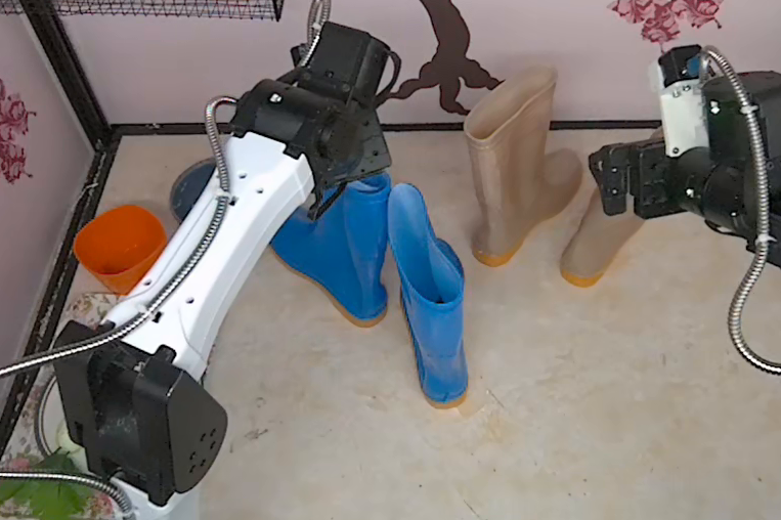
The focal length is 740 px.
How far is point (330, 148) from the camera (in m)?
0.587
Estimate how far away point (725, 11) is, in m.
1.144
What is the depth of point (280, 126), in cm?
56.5
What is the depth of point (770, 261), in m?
0.520
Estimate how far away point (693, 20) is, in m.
1.155
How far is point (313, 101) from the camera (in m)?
0.577
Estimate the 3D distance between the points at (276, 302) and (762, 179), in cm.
69.1
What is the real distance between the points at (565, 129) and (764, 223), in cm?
72.8
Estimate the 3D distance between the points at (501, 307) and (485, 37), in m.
0.430
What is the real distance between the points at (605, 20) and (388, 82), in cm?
57.4
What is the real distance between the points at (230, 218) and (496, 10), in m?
0.719
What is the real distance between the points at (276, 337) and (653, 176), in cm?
55.9
